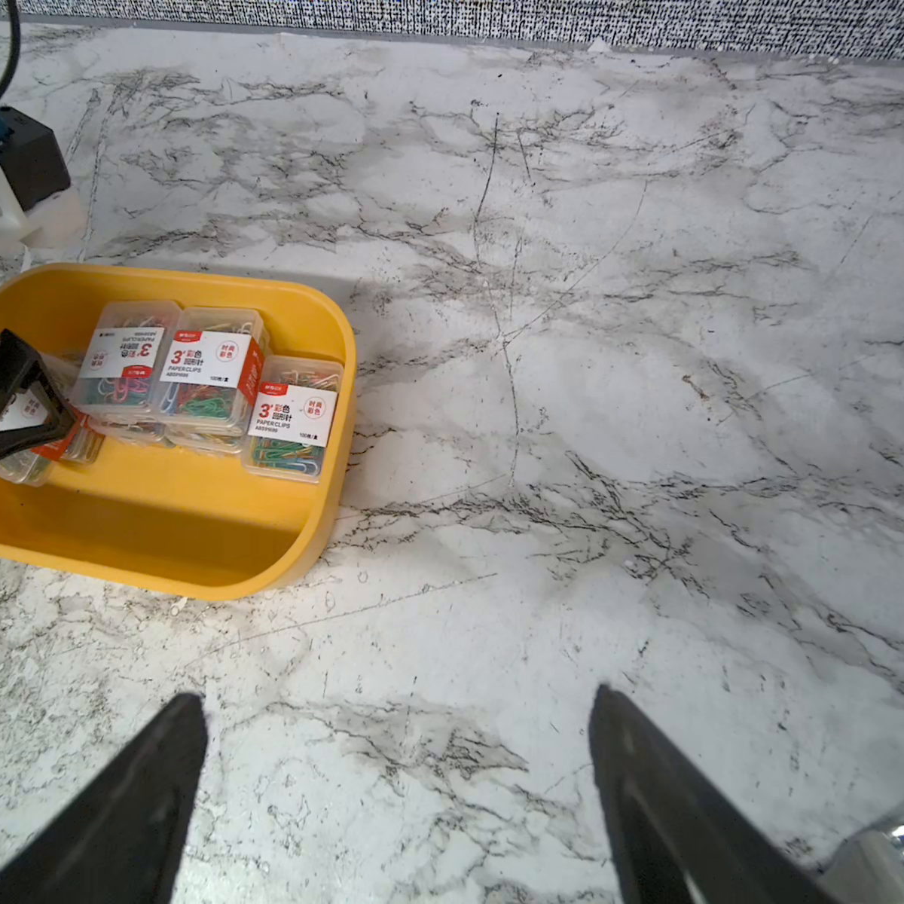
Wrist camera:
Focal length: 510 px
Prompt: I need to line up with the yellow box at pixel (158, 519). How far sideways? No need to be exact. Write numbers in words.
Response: Left: six inches

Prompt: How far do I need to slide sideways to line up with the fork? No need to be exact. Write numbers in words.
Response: Right: eight inches

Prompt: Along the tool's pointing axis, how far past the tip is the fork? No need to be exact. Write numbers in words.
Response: Two inches

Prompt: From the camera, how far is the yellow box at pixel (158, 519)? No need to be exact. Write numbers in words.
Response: Twelve inches

